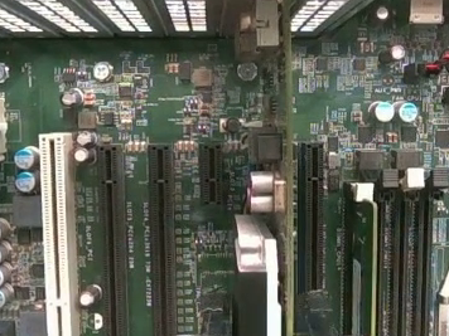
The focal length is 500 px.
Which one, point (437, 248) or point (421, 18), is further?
point (437, 248)

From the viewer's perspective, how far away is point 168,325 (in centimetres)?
21.2

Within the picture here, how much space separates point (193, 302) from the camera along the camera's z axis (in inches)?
8.35

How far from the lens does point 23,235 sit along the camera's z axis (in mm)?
208

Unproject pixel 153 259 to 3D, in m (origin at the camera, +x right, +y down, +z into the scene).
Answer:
(-0.030, 0.038, 0.210)

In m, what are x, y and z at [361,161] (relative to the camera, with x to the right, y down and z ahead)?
(0.057, -0.003, 0.205)

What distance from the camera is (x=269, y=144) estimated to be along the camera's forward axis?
0.482 ft

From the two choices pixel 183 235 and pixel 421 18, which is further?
pixel 183 235

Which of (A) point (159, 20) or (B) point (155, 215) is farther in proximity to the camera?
(B) point (155, 215)

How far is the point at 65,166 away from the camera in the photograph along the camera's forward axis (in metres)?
0.19

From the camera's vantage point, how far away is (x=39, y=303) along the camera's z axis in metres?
0.21

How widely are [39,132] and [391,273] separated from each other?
0.16m

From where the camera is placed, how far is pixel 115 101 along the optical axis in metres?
0.20

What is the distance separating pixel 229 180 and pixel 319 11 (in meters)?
0.08

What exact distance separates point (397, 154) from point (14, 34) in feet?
0.52

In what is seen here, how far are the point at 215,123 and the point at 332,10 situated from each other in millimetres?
70

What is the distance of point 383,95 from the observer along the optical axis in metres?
0.21
